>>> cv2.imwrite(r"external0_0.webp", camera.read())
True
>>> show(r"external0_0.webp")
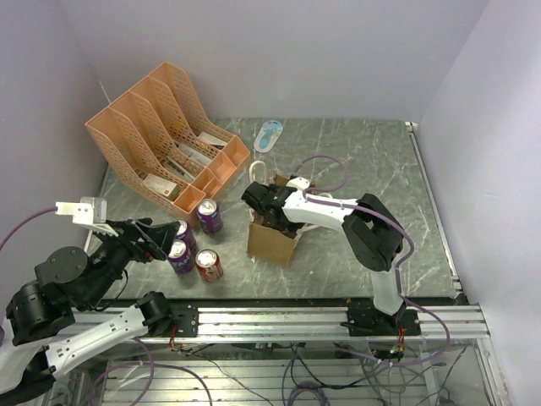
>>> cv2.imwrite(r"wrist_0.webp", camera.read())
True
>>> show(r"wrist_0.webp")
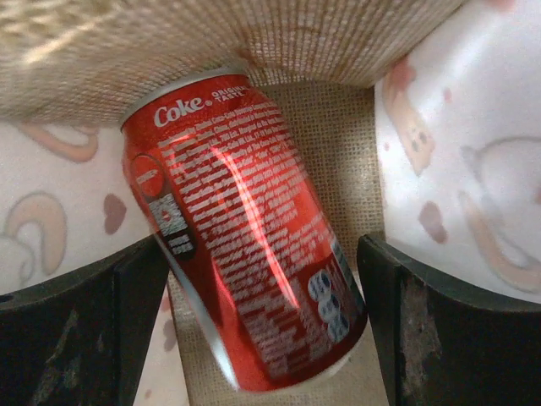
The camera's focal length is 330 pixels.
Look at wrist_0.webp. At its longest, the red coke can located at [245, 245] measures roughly 10.4 centimetres.
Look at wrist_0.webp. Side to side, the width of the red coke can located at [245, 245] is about 5.6 centimetres.
